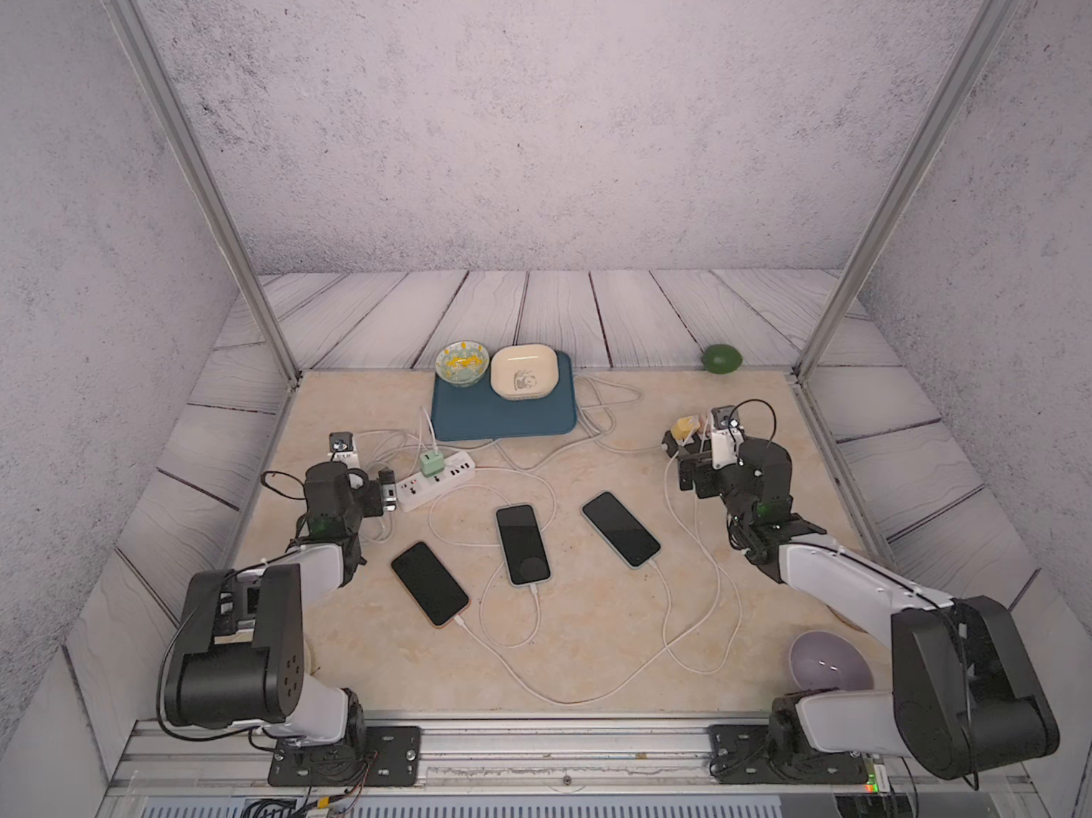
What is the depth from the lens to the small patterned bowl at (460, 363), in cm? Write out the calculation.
Opposite edges: (433, 363), (487, 363)
True size ≈ 11.9 cm
Size in the image = 487 - 433 = 54 px
Focal length ≈ 540 px
Depth = focal length × true size / size in the image = 540 × 11.9 / 54 = 119.0 cm
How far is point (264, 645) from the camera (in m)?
0.454
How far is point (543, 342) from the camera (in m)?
1.212
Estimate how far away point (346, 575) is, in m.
0.700
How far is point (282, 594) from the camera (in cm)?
47.8
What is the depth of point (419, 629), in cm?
86.6
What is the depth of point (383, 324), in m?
1.177
